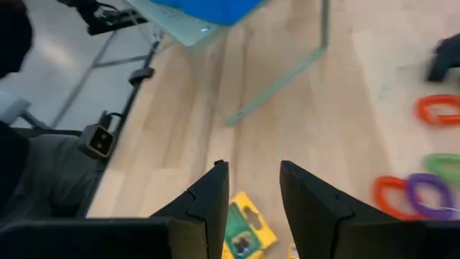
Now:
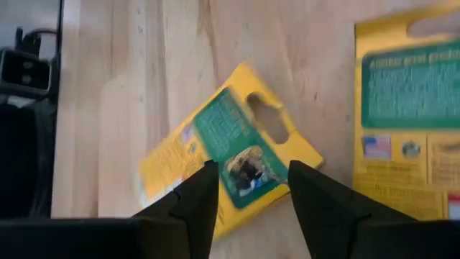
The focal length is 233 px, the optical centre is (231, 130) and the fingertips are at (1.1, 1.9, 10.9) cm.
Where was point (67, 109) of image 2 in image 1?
[116, 173]
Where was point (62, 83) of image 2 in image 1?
[115, 152]
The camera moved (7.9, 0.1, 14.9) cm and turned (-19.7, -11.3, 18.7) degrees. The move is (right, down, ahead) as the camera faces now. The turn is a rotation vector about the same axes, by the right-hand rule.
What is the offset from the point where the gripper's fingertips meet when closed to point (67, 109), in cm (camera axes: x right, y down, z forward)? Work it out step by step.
In image 1: (116, 173)
Lens distortion: small
Corrected for the turn = (116, 173) rotated by (19.7, 11.3, -18.7) degrees = (176, 118)
Parallax in x = 176 - 67 = 109 px
Pixels from centre = 176 - 231 = -55 px
Depth = (focal length · move right - pixels from centre · move ahead) / parallax = (233 · 7.9 - (-55) · 14.9) / 109 = (1840.7 - (-819.5)) / 109 = 2660.2 / 109 = 24.4 cm
Right of the camera ≈ -17.4 cm
Down from the camera ≈ -2.3 cm
From the fingertips = (right, down, depth) - fingertips = (-17.4, -2.3, 24.4) - (1.1, 1.9, 10.9) = (-18.5, -4.2, 13.5) cm
Would closing now pinch that exact spot? no
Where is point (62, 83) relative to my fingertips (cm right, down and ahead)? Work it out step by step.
In image 1: (115, 152)
Lens distortion: small
Corrected for the turn = (115, 152) rotated by (19.7, 11.3, -18.7) degrees = (167, 100)
Parallax in x = 167 - 62 = 105 px
Pixels from centre = 167 - 231 = -64 px
Depth = (focal length · move right - pixels from centre · move ahead) / parallax = (233 · 7.9 - (-64) · 14.9) / 105 = (1840.7 - (-953.6)) / 105 = 2794.3 / 105 = 26.6 cm
Right of the camera ≈ -19.6 cm
Down from the camera ≈ -5.5 cm
From the fingertips = (right, down, depth) - fingertips = (-19.6, -5.5, 26.6) - (1.1, 1.9, 10.9) = (-20.7, -7.4, 15.7) cm
Would closing now pinch that exact spot? no
